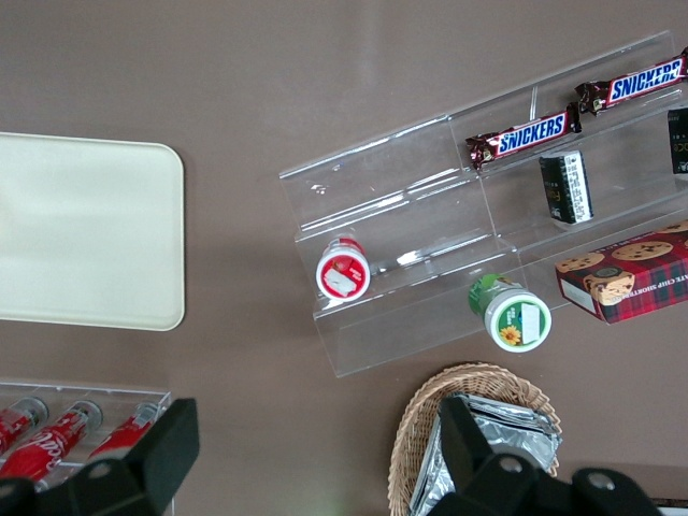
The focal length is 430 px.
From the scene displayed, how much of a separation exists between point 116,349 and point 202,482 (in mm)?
242

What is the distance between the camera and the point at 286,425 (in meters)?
0.632

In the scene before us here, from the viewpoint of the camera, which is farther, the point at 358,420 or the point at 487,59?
the point at 358,420

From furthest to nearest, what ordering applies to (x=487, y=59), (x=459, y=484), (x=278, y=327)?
1. (x=278, y=327)
2. (x=487, y=59)
3. (x=459, y=484)

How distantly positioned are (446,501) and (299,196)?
50.2cm

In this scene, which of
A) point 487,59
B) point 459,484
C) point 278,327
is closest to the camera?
point 459,484

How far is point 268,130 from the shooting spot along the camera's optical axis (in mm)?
550

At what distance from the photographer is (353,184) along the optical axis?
558 mm

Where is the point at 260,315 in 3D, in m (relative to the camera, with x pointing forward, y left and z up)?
(0.601, 0.127, -0.086)

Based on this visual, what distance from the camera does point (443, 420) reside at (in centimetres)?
13.4

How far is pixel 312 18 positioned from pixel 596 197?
425mm

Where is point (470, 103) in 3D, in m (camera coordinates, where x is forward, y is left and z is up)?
(0.538, -0.150, 0.190)

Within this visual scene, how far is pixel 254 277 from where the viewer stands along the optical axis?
1.938 feet

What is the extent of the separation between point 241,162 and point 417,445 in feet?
1.513

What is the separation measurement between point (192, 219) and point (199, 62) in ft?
0.652

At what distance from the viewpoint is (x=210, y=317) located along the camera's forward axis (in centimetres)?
60.2

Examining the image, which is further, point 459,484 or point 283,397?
point 283,397

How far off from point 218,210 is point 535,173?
0.420m

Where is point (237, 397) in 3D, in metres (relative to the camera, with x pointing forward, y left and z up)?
(0.627, 0.166, -0.209)

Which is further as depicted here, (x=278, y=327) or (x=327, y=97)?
(x=278, y=327)

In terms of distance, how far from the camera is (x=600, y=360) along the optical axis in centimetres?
60.9

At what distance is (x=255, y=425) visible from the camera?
2.080 ft

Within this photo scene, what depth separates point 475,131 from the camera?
54.2 centimetres
